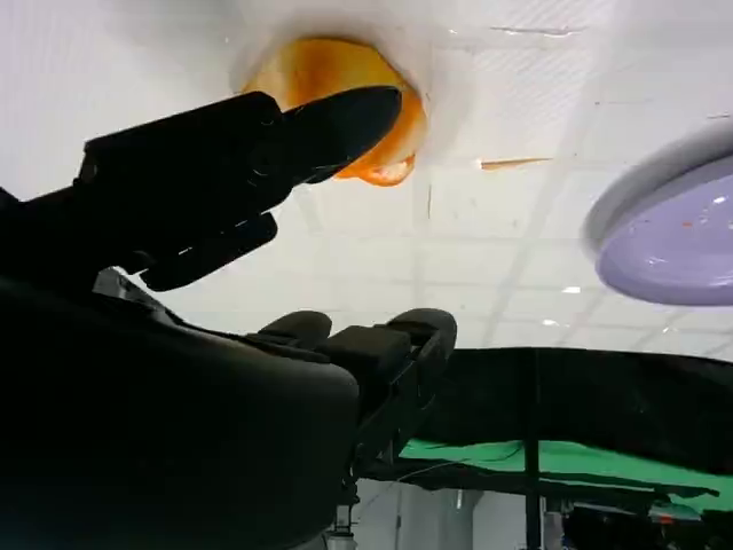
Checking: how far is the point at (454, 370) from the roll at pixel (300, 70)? 77.4 cm
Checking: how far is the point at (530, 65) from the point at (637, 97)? 6.1 cm
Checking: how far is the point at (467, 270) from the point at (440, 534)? 149.5 cm
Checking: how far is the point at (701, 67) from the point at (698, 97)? 2.0 cm
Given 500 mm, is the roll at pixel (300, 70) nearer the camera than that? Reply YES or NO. YES
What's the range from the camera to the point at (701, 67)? 21.2 cm
